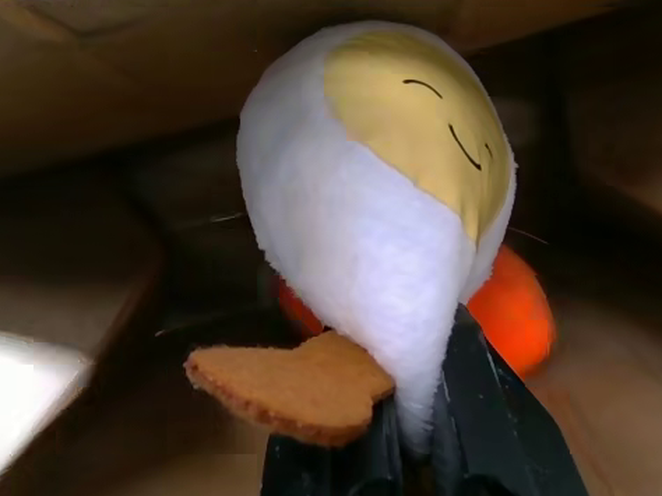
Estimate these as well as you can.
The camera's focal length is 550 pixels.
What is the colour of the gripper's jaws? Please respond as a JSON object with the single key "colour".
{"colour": "black"}
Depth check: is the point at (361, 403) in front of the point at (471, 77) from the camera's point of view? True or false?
true
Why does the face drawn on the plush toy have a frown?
It does not; the face is smiling.
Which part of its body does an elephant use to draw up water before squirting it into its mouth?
Its trunk
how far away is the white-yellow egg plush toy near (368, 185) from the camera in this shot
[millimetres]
70 mm
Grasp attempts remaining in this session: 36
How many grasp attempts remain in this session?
There are 36 grasp attempts remaining in this session.
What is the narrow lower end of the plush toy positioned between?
The jaws of the gripper
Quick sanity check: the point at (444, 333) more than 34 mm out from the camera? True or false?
true
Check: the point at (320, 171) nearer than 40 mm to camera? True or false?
false
